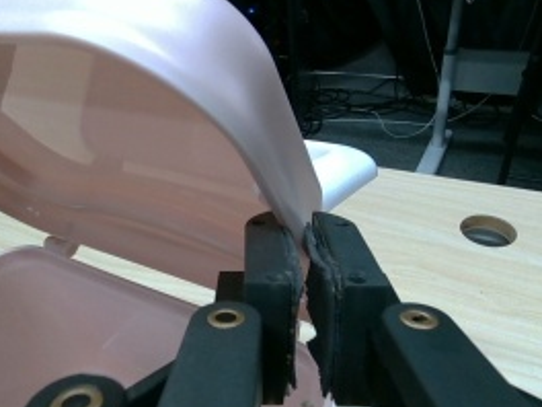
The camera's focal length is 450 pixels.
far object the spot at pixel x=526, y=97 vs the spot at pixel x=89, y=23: the spot at pixel x=526, y=97
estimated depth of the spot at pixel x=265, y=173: 3.6 in
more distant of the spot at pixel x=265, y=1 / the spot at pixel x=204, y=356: the spot at pixel x=265, y=1
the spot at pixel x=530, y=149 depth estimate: 67.0 in
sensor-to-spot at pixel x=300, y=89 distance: 72.2 in
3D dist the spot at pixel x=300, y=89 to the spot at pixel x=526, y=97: 35.3 in
